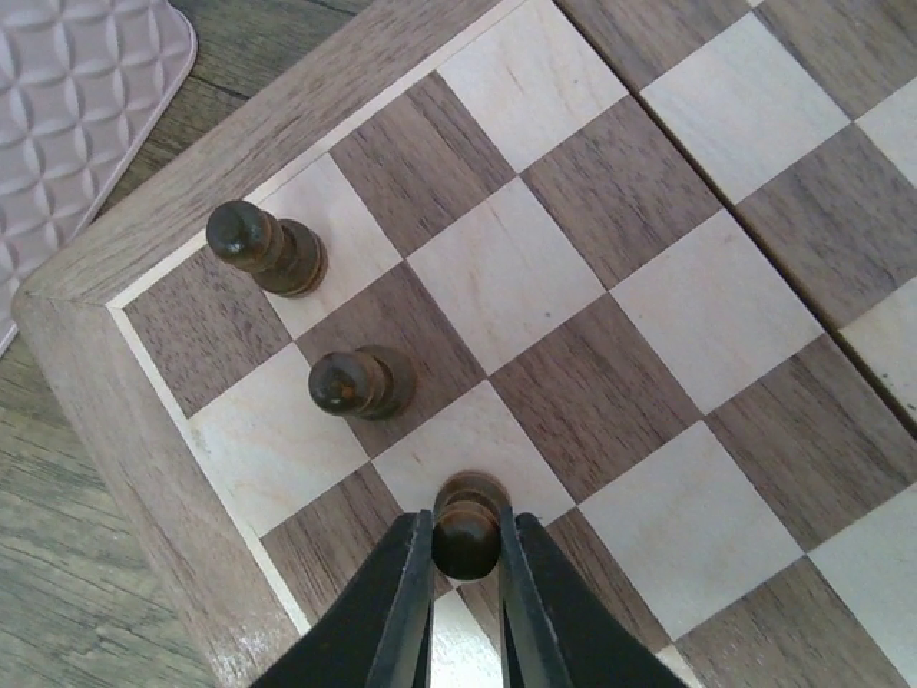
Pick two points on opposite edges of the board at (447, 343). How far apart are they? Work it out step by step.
Physical size ≈ 16.1 cm
Endpoints: (126, 343), (904, 343)
Size in the image = 904 - 126 = 778 px
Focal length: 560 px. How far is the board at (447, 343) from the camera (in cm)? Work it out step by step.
Depth = focal length × physical size / size in the image = 560 × 16.1 / 778 = 11.6 cm
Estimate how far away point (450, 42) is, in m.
0.122
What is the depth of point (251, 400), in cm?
12.1
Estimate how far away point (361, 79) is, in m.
0.124
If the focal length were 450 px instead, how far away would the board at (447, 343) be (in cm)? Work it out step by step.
Depth = focal length × physical size / size in the image = 450 × 16.1 / 778 = 9.3 cm
